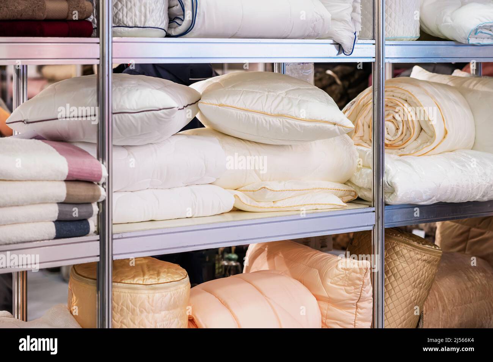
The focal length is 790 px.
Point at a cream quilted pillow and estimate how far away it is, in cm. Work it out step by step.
Location: (269, 109)
Edge pixels: (192, 86), (352, 125)
Size in the image = √((352 − 192)² + (125 − 86)²) = 165 px
Real size ≈ 59.4 cm
Distance from the camera = focal length × real size ÷ size in the image = 790 × 59.4 ÷ 165 = 284.4 cm
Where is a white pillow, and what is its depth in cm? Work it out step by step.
Location: (129, 109)
Edge pixels: (9, 116), (197, 106)
Size in the image = √((197 − 9)² + (116 − 106)²) = 188 px
Real size ≈ 62.0 cm
Distance from the camera = focal length × real size ÷ size in the image = 790 × 62.0 ÷ 188 = 260.5 cm
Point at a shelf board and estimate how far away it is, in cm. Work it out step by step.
Location: (237, 51)
Edge pixels: (113, 49), (373, 51)
Size in the image = √((373 − 113)² + (51 − 49)²) = 260 px
Real size ≈ 89.6 cm
Distance from the camera = focal length × real size ÷ size in the image = 790 × 89.6 ÷ 260 = 272.2 cm
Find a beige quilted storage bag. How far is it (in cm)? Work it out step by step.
Location: (134, 294)
Edge pixels: (69, 293), (189, 295)
Size in the image = √((189 − 69)² + (295 − 293)²) = 120 px
Real size ≈ 40.5 cm
Distance from the camera = focal length × real size ÷ size in the image = 790 × 40.5 ÷ 120 = 266.6 cm
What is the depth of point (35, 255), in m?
2.423
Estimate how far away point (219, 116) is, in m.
2.823
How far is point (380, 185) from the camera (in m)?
2.978
